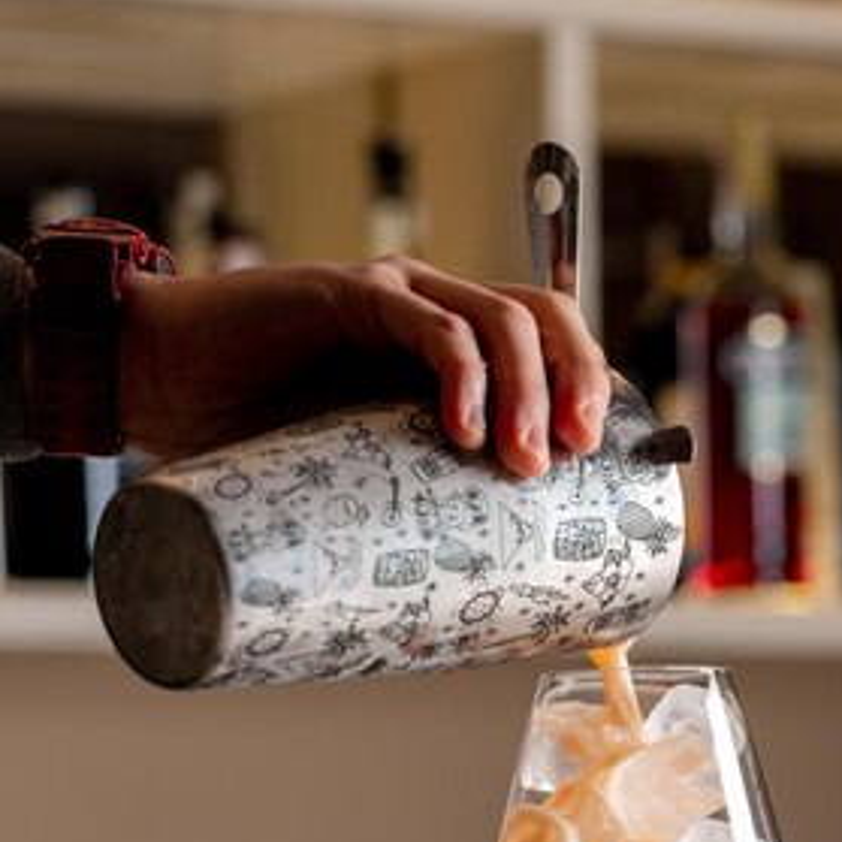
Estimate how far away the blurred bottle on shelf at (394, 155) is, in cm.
202.0
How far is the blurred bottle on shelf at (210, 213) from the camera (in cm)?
201.2
